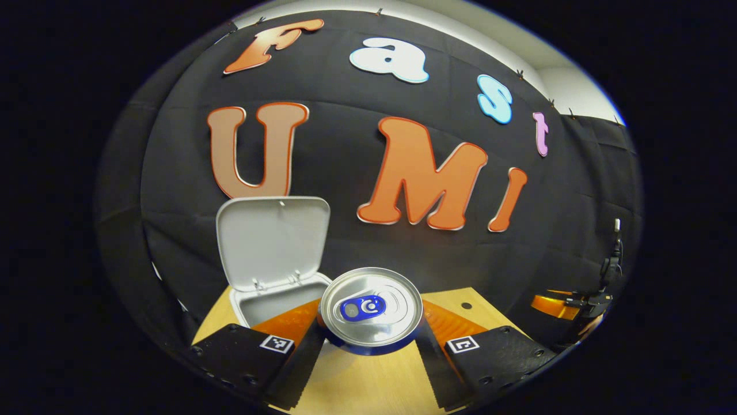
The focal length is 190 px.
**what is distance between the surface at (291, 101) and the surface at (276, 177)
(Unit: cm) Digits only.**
22.3

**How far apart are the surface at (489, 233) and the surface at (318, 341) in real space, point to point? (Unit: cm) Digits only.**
72.9

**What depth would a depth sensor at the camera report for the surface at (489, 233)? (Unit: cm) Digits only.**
60.9

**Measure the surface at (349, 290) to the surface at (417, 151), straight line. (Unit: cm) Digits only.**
43.5

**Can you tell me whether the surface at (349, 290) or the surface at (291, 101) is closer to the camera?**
surface at (349, 290)

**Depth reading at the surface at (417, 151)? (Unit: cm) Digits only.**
45.0

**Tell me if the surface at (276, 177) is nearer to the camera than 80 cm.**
Yes.

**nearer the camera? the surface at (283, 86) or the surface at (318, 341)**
surface at (318, 341)

